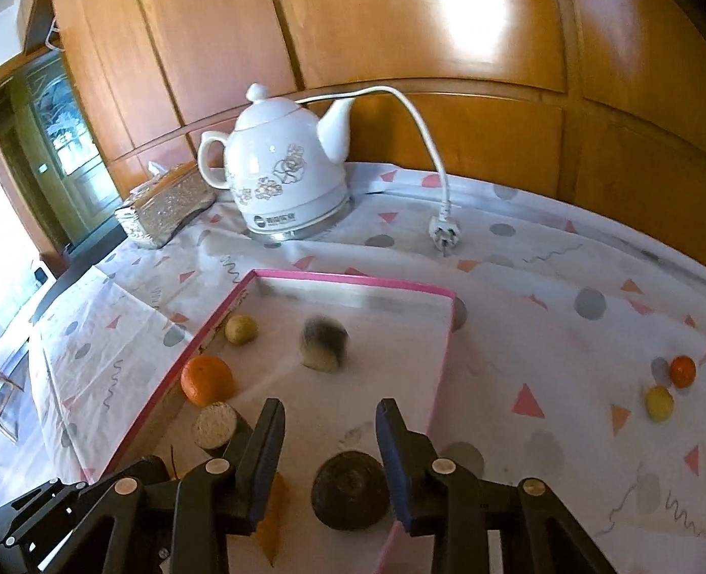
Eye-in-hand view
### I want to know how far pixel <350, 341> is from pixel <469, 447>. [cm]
About 11.7 cm.

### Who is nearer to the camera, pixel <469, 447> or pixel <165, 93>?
Pixel <469, 447> is closer.

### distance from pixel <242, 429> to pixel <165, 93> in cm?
Roughly 78.4 cm in a straight line.

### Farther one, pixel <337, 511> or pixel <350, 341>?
Pixel <350, 341>, by depth.

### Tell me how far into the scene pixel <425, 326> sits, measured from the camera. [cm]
Estimated at 23.3 cm.

